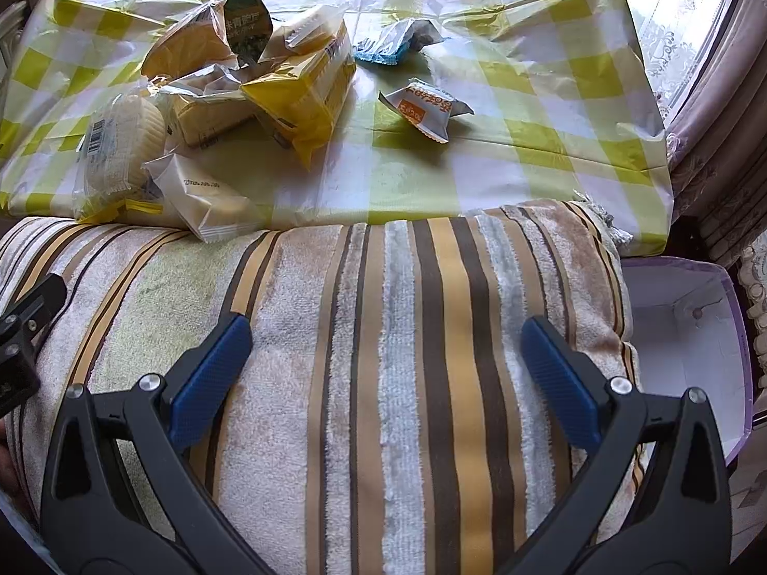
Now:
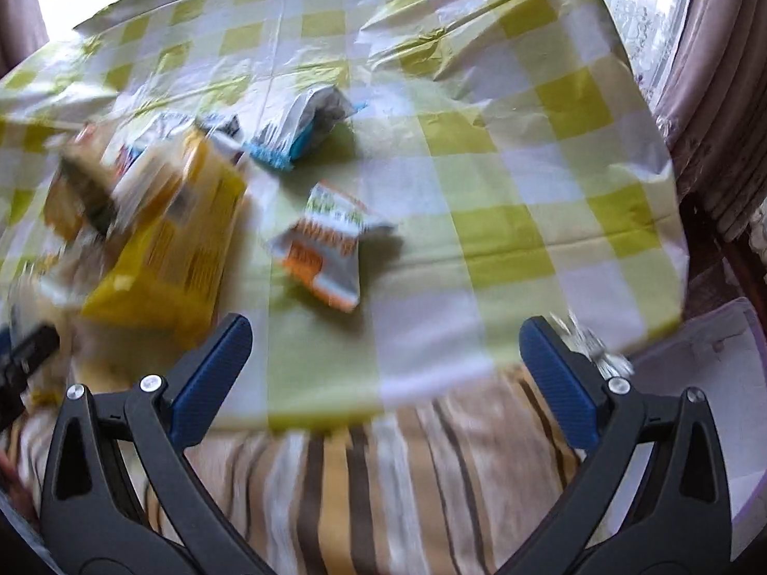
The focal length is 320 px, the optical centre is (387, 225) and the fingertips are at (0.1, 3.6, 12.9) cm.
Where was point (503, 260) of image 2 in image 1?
[540, 153]
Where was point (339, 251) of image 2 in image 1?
[439, 108]
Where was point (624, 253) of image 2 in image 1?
[625, 180]
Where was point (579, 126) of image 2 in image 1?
[598, 92]
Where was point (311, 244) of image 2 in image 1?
[418, 101]
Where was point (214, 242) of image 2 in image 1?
[340, 91]
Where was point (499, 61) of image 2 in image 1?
[545, 36]
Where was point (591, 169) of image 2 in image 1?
[604, 123]
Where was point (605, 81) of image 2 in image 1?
[622, 65]
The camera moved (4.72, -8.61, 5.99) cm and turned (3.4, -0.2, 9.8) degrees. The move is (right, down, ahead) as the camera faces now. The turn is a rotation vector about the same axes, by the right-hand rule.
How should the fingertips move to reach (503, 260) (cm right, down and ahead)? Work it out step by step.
Match in image 1: (540, 153)
Lens distortion: too large to triangulate
Depth by eye ≈ 18.1 cm
Right of the camera ≈ 6.9 cm
Down from the camera ≈ 2.1 cm
From the fingertips = (right, down, depth) - fingertips = (6.9, 2.1, 18.1) - (0.1, 3.6, 12.9) = (6.8, -1.5, 5.2) cm
Between the fingers? no
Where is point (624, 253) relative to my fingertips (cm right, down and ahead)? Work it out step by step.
Match in image 1: (625, 180)
Lens distortion: too large to triangulate
Depth by eye ≈ 18.1 cm
Right of the camera ≈ 16.9 cm
Down from the camera ≈ 2.0 cm
From the fingertips = (right, down, depth) - fingertips = (16.9, 2.0, 18.1) - (0.1, 3.6, 12.9) = (16.8, -1.6, 5.2) cm
Between the fingers? no
